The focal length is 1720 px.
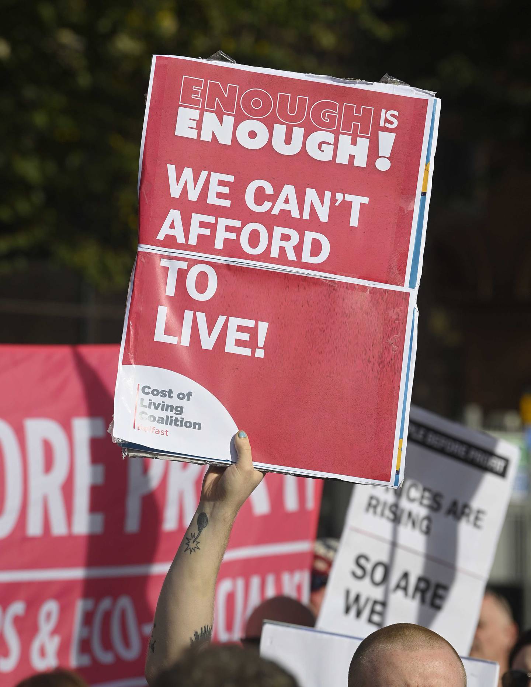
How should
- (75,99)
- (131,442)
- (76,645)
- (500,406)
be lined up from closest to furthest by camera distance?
(131,442) → (76,645) → (75,99) → (500,406)

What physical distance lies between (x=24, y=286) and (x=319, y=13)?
4778 millimetres

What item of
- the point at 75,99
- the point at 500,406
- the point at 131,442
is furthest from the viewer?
the point at 500,406

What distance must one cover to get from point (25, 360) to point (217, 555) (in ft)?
7.72

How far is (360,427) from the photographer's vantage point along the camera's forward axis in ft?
14.7

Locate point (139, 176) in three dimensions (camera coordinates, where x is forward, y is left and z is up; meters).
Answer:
(4.56, 0.33, 0.44)

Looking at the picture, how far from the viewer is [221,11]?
47.6ft

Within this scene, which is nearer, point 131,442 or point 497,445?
point 131,442

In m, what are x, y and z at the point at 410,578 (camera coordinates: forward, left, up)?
(6.71, -0.57, -0.91)

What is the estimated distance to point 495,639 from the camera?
23.5 ft

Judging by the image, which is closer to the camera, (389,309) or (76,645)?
(389,309)

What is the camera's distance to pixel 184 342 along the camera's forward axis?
4.45 m

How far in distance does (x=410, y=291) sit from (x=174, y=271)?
2.04ft

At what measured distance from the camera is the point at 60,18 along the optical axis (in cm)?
1352

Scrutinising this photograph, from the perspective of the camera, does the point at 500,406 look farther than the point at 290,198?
Yes

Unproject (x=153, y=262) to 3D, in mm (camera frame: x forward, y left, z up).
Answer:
(4473, 291, 210)

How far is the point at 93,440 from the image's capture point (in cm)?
663

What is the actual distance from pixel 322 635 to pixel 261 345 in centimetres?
123

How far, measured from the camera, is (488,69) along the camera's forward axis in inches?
819

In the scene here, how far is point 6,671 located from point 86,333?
21.9 feet

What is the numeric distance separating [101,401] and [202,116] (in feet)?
7.70

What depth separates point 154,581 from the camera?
668 centimetres

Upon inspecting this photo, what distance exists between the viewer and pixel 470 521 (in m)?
6.80
